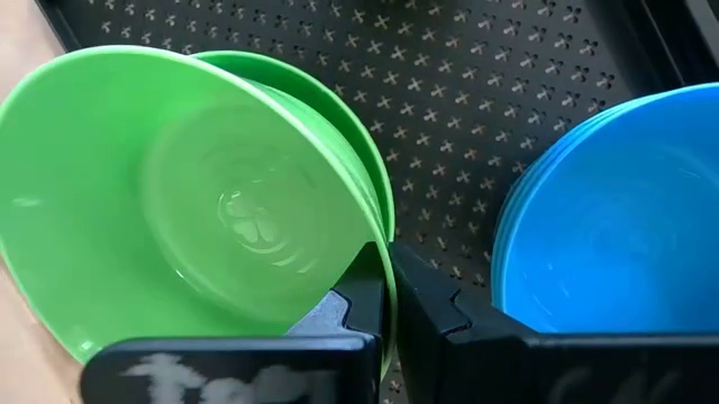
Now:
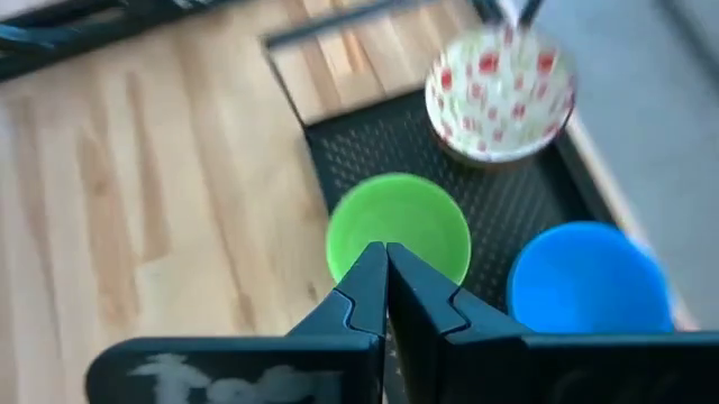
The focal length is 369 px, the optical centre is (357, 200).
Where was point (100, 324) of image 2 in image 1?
out of view
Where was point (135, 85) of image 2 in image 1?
out of view
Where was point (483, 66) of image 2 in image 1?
out of view
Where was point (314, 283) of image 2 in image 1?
hidden
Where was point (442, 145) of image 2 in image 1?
out of view
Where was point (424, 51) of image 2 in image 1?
out of view
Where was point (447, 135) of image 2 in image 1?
out of view
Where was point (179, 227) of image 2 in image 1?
out of view
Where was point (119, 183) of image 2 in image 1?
out of view
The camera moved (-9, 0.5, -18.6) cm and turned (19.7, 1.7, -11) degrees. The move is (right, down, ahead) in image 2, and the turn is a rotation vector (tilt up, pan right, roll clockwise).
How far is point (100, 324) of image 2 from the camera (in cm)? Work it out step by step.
Same point in image 1: out of view, so can't triangulate
Depth ≈ 36.7 cm
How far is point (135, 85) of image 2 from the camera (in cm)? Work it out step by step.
Same point in image 1: out of view, so can't triangulate
Depth ≈ 43.3 cm
